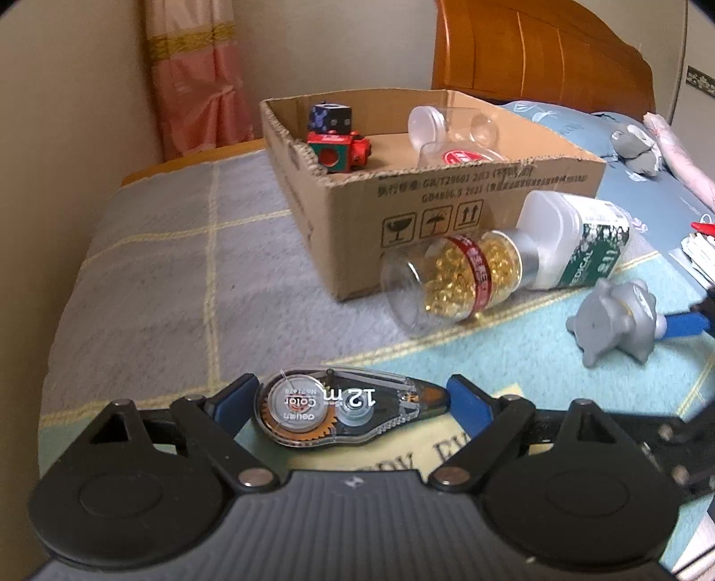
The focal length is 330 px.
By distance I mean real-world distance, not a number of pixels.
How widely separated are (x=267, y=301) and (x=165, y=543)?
0.543 feet

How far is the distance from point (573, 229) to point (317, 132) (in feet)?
0.856

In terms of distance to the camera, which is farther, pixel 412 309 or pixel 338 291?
pixel 338 291

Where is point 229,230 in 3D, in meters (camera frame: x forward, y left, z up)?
(0.246, 0.098, 0.055)

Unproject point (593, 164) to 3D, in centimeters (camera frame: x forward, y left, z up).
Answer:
(19.8, -19.2, 10.8)

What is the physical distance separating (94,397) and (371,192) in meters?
0.186

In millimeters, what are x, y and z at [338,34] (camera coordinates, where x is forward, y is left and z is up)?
(875, 53, 915)

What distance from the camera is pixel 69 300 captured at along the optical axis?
184 millimetres

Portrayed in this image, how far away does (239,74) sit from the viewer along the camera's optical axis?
702 millimetres

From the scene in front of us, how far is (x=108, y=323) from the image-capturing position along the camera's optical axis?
17.4 centimetres

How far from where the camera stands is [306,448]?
0.138 m

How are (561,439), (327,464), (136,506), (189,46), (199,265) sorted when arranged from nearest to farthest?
(136,506) < (561,439) < (327,464) < (199,265) < (189,46)

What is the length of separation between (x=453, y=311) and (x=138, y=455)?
0.480 ft

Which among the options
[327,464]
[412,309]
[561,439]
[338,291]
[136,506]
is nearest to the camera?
[136,506]

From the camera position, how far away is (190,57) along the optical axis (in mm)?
545

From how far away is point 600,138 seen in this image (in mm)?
791

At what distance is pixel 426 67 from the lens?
104.1cm

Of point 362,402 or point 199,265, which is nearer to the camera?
point 362,402

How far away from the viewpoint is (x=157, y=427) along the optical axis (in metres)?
0.081

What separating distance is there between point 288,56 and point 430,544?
1.223 metres

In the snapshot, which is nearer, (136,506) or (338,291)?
(136,506)

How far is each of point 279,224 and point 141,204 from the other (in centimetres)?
16.5

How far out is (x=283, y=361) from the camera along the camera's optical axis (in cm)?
16.7
